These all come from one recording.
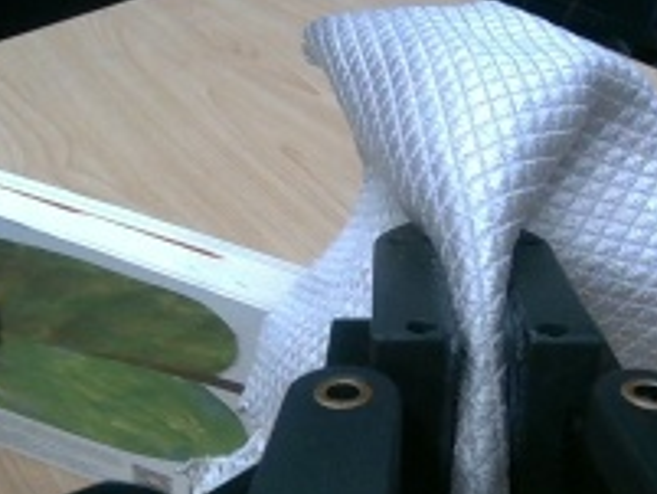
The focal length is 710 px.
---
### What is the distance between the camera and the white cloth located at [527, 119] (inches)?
3.6 inches.

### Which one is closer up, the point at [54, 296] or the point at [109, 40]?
The point at [54, 296].

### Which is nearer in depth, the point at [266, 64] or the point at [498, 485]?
The point at [498, 485].

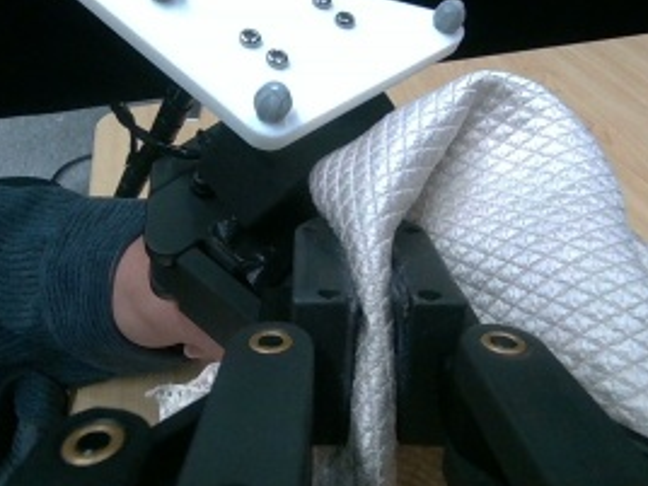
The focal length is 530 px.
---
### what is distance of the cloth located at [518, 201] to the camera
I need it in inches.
4.1 inches.

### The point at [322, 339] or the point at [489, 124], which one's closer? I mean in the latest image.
The point at [322, 339].

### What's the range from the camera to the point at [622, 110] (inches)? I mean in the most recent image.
17.8 inches.

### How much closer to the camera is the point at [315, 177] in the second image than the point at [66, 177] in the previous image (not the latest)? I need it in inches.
12.5 inches.

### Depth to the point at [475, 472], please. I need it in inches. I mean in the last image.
2.8 inches.

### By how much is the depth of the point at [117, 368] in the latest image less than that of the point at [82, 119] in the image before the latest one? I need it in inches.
9.7 inches.

